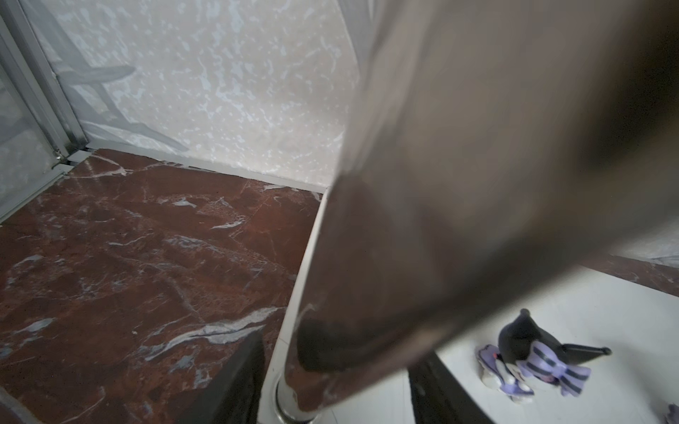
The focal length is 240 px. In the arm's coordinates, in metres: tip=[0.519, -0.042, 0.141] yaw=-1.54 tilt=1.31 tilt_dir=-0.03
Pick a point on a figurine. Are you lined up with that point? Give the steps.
Figurine: pixel (529, 359)
Going straight down, the gripper lands at: (297, 417)
Gap right in the picture ≈ 0.134 m
Gap up in the picture ≈ 0.016 m
Picture right, in the arm's axes = (cos(yaw), sin(yaw)) = (cos(-1.54), sin(-1.54)) = (0.031, -1.000)
Picture up, in the arm's axes = (-sin(yaw), cos(yaw)) = (1.000, 0.031)
Move = gap right · picture right + gap up · picture up = 0.134 · (0.031, -1.000) + 0.016 · (1.000, 0.031) = (0.020, -0.134) m
Goal = tip + move = (0.519, -0.042) + (0.020, -0.134) = (0.539, -0.176) m
Distance to move = √(0.020² + (-0.134)²) = 0.135 m
Lined up (within 0.02 m)? 0.135 ≥ 0.02, so no
